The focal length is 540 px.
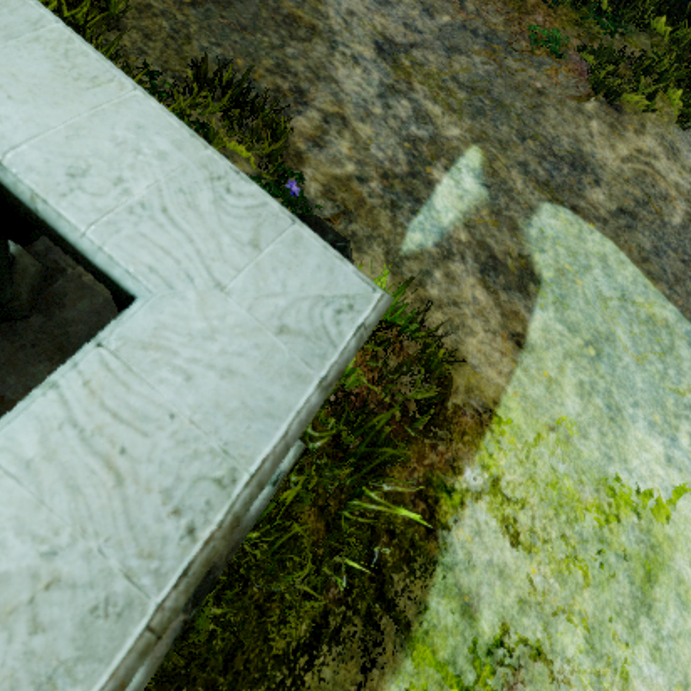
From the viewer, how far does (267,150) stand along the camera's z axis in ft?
11.2

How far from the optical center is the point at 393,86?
4834 millimetres

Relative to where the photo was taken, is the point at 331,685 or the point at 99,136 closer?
the point at 99,136

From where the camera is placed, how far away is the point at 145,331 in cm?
63

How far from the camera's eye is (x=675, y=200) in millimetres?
6058

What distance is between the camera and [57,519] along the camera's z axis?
531mm

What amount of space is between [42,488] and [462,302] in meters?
3.60

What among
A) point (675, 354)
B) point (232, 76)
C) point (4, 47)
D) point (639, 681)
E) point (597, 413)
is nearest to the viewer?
point (4, 47)

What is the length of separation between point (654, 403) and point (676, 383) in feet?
1.47

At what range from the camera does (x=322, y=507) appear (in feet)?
8.85

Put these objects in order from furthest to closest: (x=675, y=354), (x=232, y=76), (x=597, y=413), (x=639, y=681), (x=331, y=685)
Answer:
(x=675, y=354) > (x=597, y=413) > (x=232, y=76) > (x=639, y=681) > (x=331, y=685)

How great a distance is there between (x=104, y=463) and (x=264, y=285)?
0.30 meters

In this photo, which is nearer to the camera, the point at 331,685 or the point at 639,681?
the point at 331,685

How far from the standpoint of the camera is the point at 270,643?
2306 millimetres

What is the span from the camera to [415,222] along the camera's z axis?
409cm

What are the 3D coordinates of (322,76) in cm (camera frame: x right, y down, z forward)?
(-20, -231, 434)

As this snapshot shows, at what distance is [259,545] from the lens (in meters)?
2.44

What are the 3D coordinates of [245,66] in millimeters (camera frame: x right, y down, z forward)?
(-771, -2156, 3853)

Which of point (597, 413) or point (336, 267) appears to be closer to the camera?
point (336, 267)

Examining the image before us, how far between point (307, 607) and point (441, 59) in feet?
17.6

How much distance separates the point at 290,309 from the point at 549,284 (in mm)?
4214

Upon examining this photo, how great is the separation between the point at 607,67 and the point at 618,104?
1.58 ft

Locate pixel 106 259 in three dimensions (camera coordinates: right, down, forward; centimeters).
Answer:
(-31, -11, 66)
